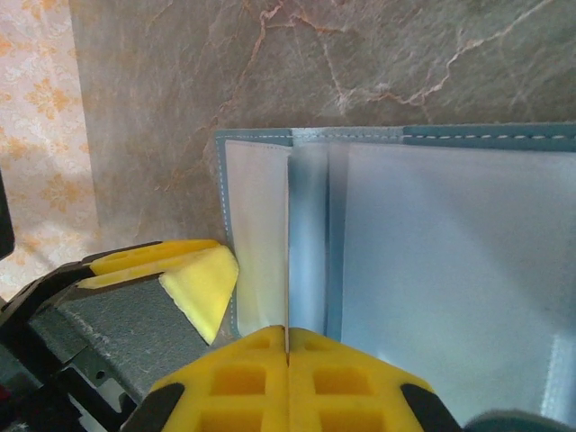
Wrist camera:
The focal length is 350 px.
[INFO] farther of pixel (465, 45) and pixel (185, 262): Pixel (185, 262).
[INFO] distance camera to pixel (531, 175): 67 mm.
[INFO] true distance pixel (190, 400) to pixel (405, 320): 60 mm.
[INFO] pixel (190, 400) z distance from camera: 60 mm.
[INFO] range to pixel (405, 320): 95 mm.
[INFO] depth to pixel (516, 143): 69 mm.
